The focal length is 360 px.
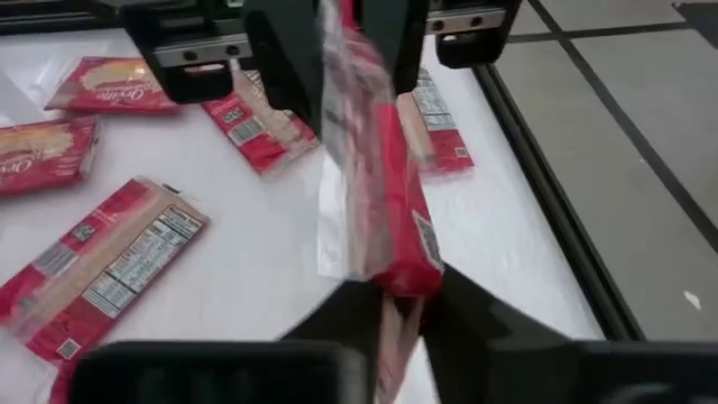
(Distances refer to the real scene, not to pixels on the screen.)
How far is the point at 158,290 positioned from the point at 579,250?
388 mm

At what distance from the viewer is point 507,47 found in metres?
1.89

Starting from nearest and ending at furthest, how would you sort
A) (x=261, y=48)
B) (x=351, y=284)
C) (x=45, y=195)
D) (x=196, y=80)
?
(x=351, y=284) → (x=261, y=48) → (x=196, y=80) → (x=45, y=195)

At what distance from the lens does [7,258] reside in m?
0.34

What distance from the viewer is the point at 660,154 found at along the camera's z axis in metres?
1.51

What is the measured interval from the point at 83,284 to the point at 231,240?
12.7 centimetres

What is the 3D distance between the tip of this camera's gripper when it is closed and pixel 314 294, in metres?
0.23

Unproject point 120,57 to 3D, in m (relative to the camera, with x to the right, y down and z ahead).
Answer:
(-0.315, -0.192, 0.471)

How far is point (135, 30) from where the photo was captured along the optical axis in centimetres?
16.3

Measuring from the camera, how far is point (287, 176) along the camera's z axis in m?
0.39

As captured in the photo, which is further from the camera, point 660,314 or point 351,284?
point 660,314

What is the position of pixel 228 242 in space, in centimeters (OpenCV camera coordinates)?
(-12.8, 3.8, 35.0)

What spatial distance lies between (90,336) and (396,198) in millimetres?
332

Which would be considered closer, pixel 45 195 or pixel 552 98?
pixel 45 195

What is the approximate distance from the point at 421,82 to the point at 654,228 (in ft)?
4.45

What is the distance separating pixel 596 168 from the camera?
147.1 cm

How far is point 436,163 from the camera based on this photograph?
0.40m

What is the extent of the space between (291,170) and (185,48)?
227 millimetres

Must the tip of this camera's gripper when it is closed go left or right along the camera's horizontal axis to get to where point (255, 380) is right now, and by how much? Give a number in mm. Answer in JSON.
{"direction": "left", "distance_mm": 21}

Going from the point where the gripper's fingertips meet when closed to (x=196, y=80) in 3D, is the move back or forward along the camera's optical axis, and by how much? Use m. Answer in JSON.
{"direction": "forward", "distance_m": 0.084}

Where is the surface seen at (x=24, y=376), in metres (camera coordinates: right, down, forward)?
(-0.267, 0.137, 0.285)

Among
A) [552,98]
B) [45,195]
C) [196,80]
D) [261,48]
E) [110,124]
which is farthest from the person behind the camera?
[552,98]

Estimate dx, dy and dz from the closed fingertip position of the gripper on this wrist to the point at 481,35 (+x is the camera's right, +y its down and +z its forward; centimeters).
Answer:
(5.8, -11.4, 9.4)

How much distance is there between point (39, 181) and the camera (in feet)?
1.19

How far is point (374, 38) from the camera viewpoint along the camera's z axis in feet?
0.51

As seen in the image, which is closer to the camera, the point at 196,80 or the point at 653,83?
the point at 196,80

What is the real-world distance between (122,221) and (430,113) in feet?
1.14
